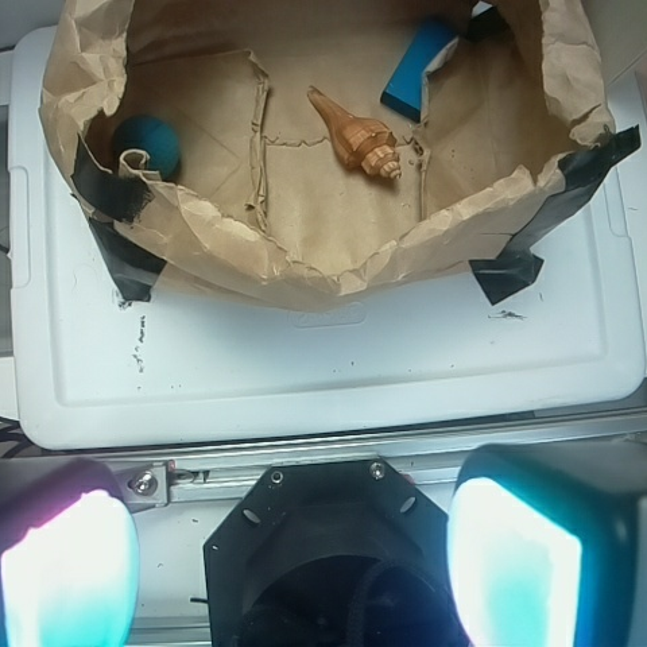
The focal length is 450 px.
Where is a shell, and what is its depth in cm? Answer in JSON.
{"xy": [356, 135], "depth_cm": 26.8}
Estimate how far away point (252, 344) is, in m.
0.29
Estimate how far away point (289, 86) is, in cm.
29.5
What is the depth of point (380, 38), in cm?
29.3
